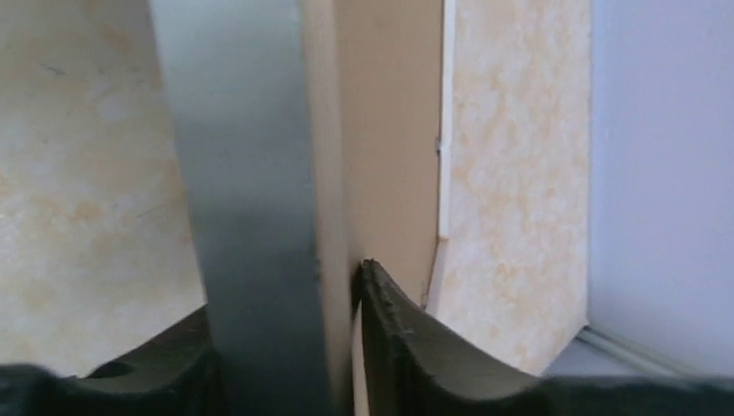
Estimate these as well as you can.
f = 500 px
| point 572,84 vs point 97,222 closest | point 97,222 |
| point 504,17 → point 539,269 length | 30.6 cm |
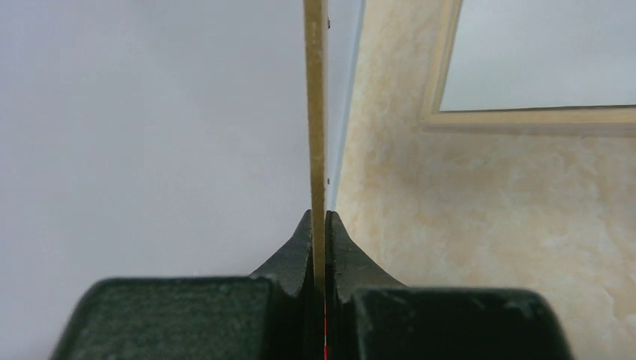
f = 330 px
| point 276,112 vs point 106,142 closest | point 106,142 |
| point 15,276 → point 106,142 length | 20.6 cm |
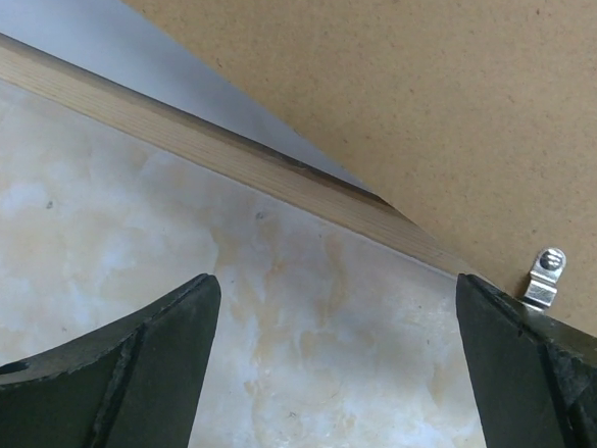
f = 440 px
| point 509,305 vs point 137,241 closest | point 509,305 |
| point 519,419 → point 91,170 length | 22.3 cm |
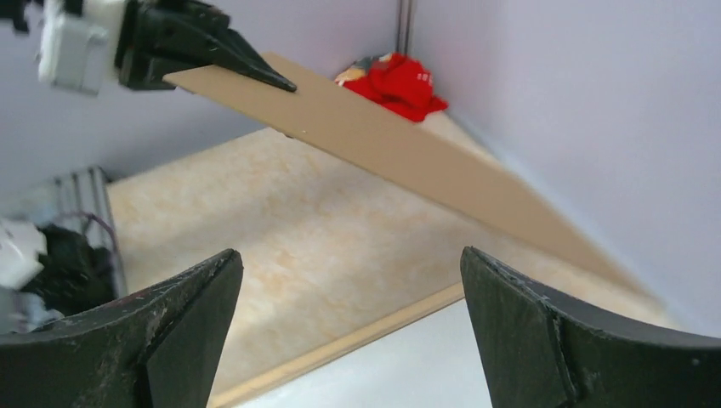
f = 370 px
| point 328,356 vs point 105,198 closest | point 328,356 |
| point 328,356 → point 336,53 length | 65.4 cm |
